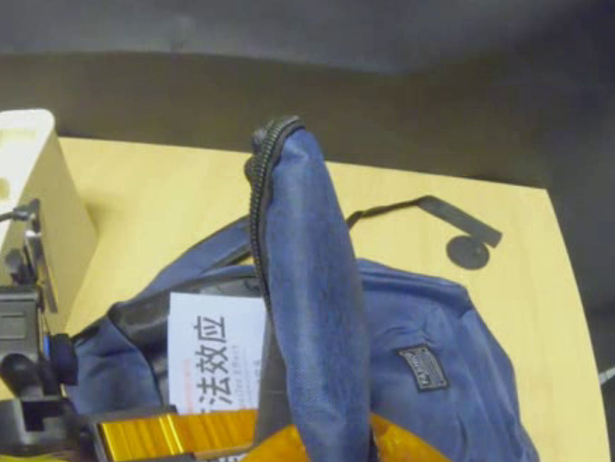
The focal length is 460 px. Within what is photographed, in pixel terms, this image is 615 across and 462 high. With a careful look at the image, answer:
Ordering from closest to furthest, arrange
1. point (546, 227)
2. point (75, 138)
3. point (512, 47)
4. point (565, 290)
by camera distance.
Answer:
point (512, 47)
point (565, 290)
point (546, 227)
point (75, 138)

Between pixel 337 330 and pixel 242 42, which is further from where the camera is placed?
pixel 242 42

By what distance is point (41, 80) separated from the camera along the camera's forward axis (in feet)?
1.96

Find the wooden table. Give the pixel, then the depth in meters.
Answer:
(548, 323), 0.466 meters

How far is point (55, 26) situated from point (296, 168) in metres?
0.61

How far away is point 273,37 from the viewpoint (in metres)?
0.49

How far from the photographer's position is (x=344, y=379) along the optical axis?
0.381 ft

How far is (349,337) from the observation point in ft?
0.41

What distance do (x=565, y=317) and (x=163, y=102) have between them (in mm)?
600

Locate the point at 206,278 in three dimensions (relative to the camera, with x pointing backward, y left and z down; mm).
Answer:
(-439, 98, 50)

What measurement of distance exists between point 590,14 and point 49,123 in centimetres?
57.4

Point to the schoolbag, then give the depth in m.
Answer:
(435, 365), 0.372 m

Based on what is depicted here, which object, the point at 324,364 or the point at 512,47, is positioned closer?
the point at 324,364

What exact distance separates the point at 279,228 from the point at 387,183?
51.5 cm

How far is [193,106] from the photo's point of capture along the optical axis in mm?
596

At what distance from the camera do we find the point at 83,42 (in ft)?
1.76

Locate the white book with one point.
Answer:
[214, 344]

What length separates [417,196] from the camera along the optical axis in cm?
60.7

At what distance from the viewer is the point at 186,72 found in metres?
0.55

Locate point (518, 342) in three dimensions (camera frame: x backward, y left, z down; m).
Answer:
(-0.450, -0.227, 0.135)
